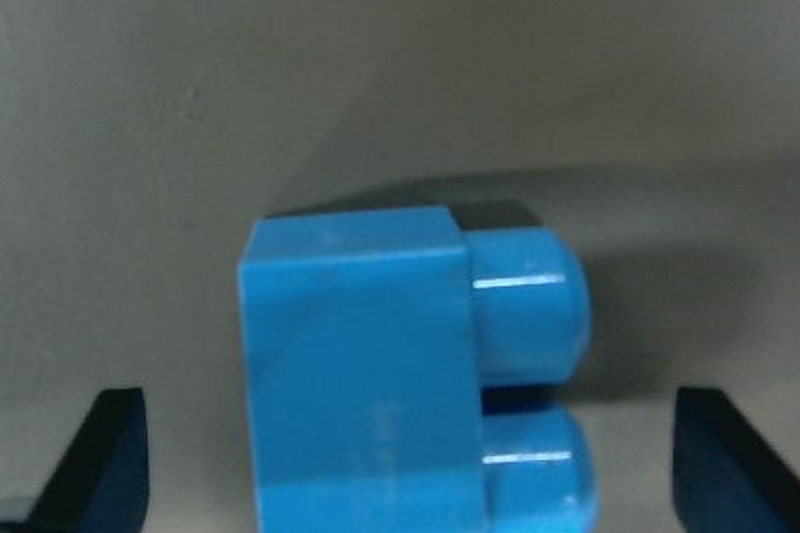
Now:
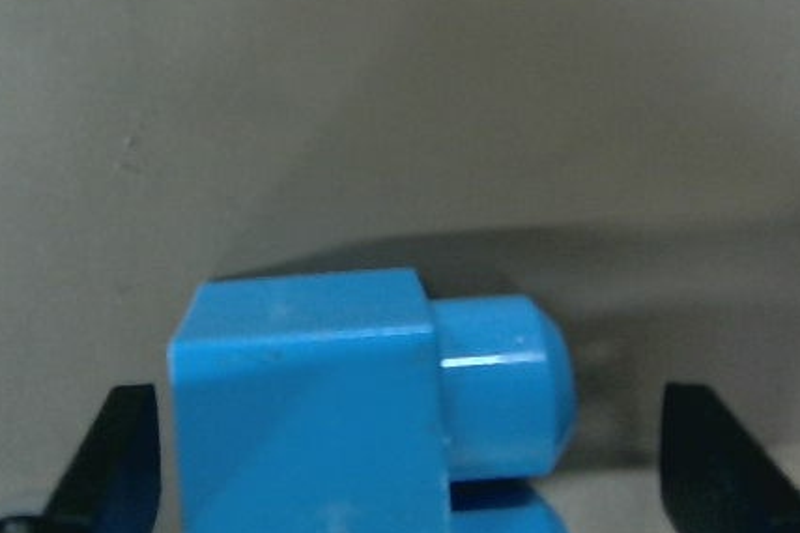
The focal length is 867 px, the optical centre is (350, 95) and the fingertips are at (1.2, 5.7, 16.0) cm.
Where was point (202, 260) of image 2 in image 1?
[258, 200]
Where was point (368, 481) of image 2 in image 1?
[411, 383]
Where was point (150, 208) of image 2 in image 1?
[211, 153]
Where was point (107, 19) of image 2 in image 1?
out of view
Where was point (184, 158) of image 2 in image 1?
[241, 108]
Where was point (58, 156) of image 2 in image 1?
[130, 107]
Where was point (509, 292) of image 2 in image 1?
[532, 225]
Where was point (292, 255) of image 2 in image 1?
[338, 194]
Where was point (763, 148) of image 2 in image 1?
[760, 97]
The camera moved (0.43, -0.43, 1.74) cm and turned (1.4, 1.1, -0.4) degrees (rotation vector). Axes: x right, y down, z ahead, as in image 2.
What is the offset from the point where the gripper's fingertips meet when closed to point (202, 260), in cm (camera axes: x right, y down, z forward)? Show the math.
In image 1: (258, 200)
Lens distortion: small
With the camera's turn undone = (258, 200) rotated by (-1.4, -1.1, 0.4) degrees = (240, 221)
Parallax in y = 221 − 260 = -39 px
Pixels from centre = 221 − 95 = 126 px
Depth = (focal length × move down − pixels from centre × move ahead) ÷ parallax = (867 × (-0.43) − 126 × 1.74) ÷ (-39) = (-372.81 − 219.24) ÷ (-39) = -592.05 ÷ (-39) = 15.2 cm
Right of the camera = (x − centre x) × depth ÷ focal length = (202 − 350) × 15.2 ÷ 867 = -2.6 cm
Down from the camera = (y − centre y) × depth ÷ focal length = (260 − 95) × 15.2 ÷ 867 = 2.9 cm
Offset = (right, down, depth) − fingertips = (-2.6, 2.9, 15.2) − (1.2, 5.7, 16.0) = (-3.8, -2.8, -0.8) cm
Between the fingers? no
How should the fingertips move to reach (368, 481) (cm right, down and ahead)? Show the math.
In image 1: (411, 383)
Lens distortion: small
With the camera's turn undone = (411, 383) rotated by (-1.4, -1.1, 0.4) degrees = (393, 407)
Parallax in y = 407 − 481 = -74 px
Pixels from centre = 407 − 95 = 312 px
Depth = (focal length × move down − pixels from centre × move ahead) ÷ parallax = (867 × (-0.43) − 312 × 1.74) ÷ (-74) = (-372.81 − 542.88) ÷ (-74) = -915.69 ÷ (-74) = 12.4 cm
Right of the camera = (x − centre x) × depth ÷ focal length = (368 − 350) × 12.4 ÷ 867 = 0.3 cm
Down from the camera = (y − centre y) × depth ÷ focal length = (481 − 95) × 12.4 ÷ 867 = 5.5 cm
Offset = (right, down, depth) − fingertips = (0.3, 5.5, 12.4) − (1.2, 5.7, 16.0) = (-0.9, -0.2, -3.6) cm
Between the fingers? maybe
